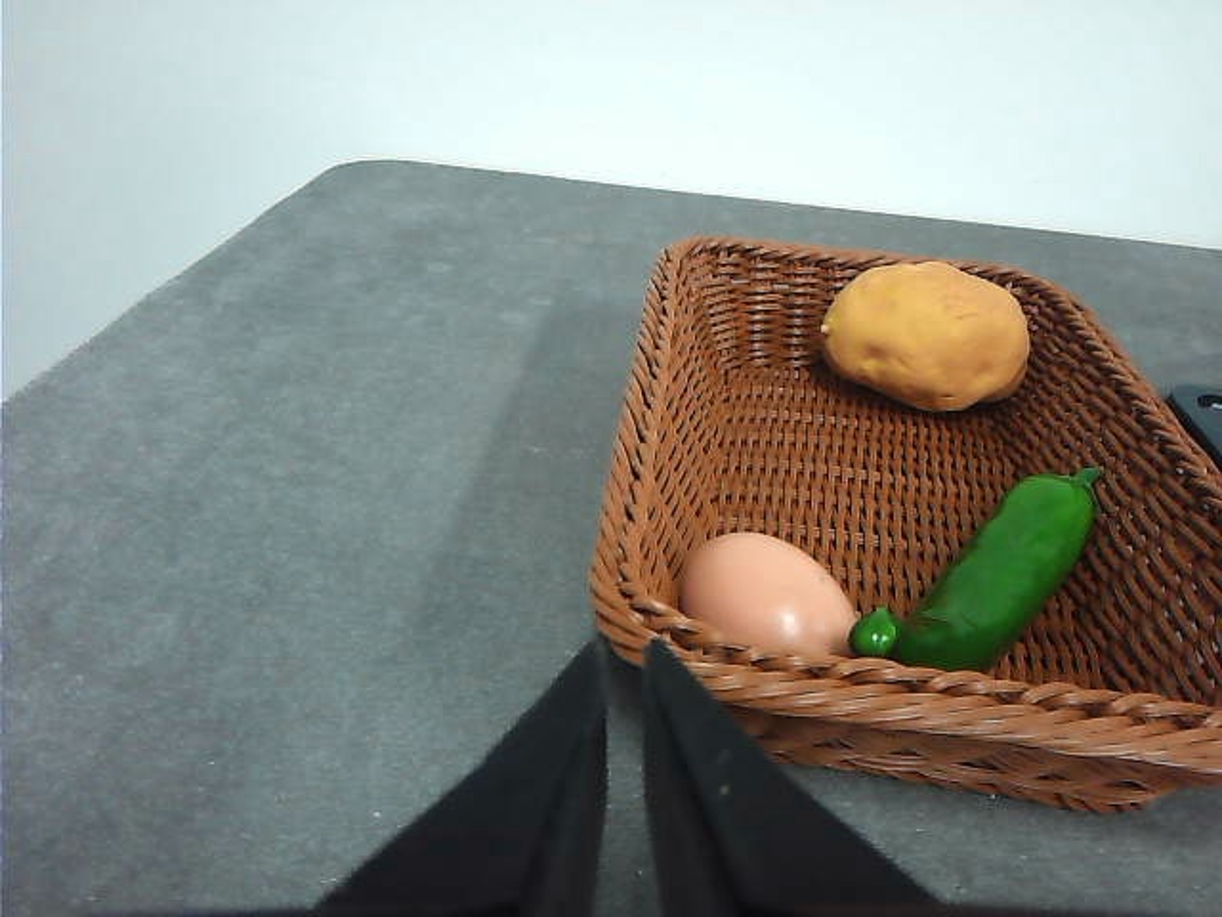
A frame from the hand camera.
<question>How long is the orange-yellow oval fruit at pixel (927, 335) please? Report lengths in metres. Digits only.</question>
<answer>0.09</answer>
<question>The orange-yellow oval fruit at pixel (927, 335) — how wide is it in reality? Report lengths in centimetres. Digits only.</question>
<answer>6</answer>
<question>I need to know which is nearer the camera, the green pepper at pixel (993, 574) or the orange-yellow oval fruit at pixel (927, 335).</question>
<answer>green pepper</answer>
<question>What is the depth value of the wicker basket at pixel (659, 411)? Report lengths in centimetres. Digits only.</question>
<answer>30</answer>
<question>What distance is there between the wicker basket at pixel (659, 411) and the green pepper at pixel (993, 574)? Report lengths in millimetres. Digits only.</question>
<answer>118</answer>
